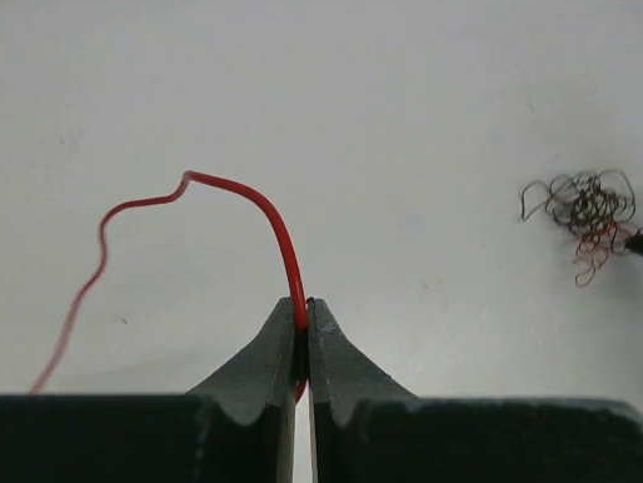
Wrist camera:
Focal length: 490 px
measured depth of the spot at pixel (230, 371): 8.9 centimeters
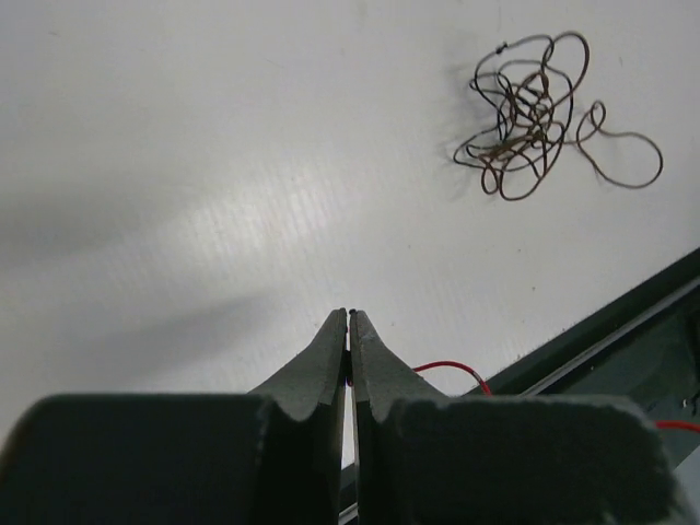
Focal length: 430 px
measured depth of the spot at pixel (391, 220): 23.5 centimeters
